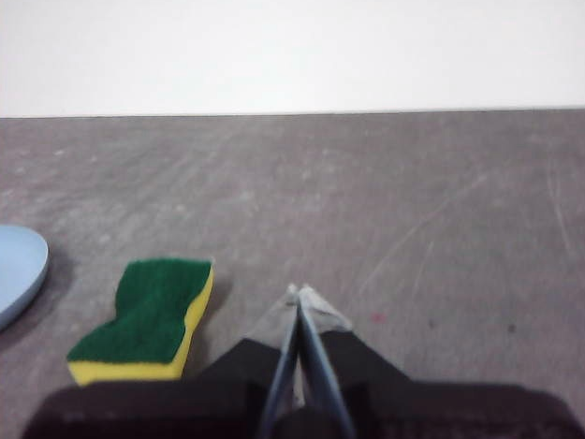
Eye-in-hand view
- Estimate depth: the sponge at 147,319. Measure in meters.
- 0.278 meters
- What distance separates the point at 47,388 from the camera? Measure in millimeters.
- 279 millimeters
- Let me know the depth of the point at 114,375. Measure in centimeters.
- 25.3 centimeters
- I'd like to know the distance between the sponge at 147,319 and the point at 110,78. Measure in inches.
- 26.4 inches
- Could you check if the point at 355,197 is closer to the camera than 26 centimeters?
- no
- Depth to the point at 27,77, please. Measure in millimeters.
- 829 millimeters
